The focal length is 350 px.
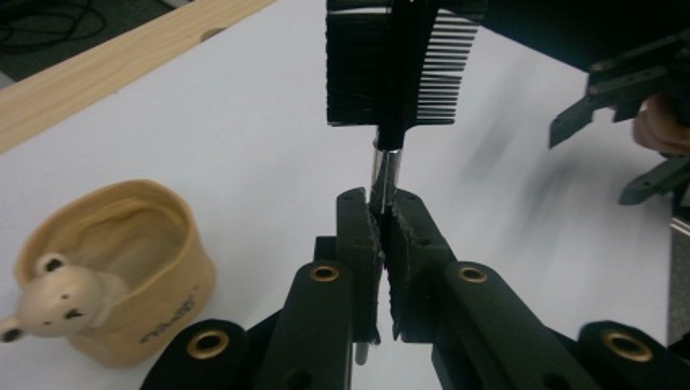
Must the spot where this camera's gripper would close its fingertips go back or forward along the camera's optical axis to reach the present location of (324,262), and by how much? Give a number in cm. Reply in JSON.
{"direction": "back", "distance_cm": 3.6}

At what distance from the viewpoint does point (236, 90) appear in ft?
1.17

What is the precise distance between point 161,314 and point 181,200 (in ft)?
0.20

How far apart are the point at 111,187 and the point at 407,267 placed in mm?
175

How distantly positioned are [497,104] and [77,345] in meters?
0.43

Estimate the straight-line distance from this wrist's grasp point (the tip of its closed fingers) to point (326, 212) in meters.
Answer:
0.18

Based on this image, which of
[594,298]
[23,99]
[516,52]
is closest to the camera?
[594,298]

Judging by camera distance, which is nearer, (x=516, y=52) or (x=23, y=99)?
(x=23, y=99)

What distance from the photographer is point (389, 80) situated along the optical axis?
0.08m

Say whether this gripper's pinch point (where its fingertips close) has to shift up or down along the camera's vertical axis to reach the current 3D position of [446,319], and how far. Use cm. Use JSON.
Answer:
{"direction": "down", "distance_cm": 1.7}

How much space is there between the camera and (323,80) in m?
0.39

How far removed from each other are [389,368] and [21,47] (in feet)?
5.38

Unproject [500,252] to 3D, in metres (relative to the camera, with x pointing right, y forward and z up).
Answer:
(0.130, 0.296, -0.048)

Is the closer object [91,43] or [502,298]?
[502,298]

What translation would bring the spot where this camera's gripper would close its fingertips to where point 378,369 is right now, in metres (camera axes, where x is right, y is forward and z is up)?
(0.012, 0.117, -0.107)

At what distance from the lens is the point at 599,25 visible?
470 mm

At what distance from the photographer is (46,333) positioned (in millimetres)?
133

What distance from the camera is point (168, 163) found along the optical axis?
0.29 meters

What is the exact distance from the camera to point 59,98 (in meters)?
0.34

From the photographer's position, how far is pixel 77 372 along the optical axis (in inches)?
8.05

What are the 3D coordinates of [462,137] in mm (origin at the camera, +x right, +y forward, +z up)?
(123, 369, 61)

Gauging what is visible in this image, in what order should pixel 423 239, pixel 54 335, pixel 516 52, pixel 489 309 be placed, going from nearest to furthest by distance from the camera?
pixel 489 309 < pixel 423 239 < pixel 54 335 < pixel 516 52

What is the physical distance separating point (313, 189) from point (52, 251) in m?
0.18

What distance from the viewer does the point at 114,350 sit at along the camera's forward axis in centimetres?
18.3

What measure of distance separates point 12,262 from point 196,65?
0.23 meters

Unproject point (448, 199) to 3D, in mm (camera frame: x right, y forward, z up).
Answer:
(93, 319, -3)

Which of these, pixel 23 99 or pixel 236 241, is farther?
pixel 23 99
